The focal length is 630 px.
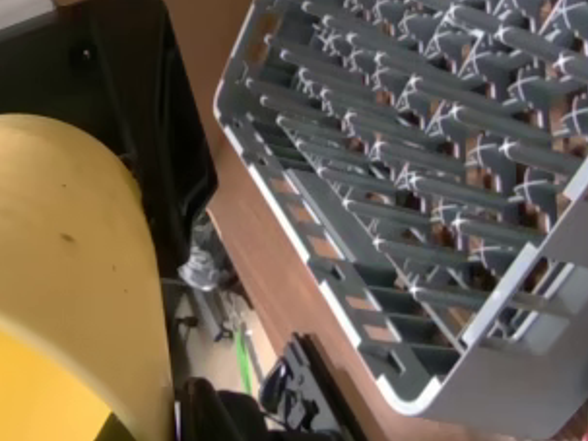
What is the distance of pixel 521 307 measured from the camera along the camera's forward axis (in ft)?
1.20

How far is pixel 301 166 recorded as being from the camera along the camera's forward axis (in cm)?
63.9

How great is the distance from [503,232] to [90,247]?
15.49 inches

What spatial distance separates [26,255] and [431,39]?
1.696 ft

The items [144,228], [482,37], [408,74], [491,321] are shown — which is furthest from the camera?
[408,74]

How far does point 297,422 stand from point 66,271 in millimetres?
572

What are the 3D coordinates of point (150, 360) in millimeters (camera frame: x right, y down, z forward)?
(-19, 19, 83)

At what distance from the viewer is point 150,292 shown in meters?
0.10

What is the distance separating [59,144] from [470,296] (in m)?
0.38

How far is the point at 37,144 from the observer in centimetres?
11.0

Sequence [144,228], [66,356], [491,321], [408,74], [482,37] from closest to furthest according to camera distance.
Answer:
[66,356] < [144,228] < [491,321] < [482,37] < [408,74]

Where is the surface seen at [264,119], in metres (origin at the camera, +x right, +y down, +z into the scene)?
(-0.034, -0.112, 0.703)

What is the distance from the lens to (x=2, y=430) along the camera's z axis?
0.12m

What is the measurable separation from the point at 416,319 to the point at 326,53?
0.999 ft

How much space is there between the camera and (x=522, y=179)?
0.48 meters

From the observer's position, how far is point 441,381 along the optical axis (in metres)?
0.38

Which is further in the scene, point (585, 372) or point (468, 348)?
point (585, 372)

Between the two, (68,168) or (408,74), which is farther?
(408,74)

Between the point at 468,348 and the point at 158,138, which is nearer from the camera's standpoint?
the point at 158,138

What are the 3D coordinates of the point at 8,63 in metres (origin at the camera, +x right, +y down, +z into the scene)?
(-0.082, -0.045, 0.167)

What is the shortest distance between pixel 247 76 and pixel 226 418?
2.117 feet

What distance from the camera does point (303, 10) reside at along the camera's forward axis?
67.7 centimetres

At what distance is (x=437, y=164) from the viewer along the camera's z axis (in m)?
0.52
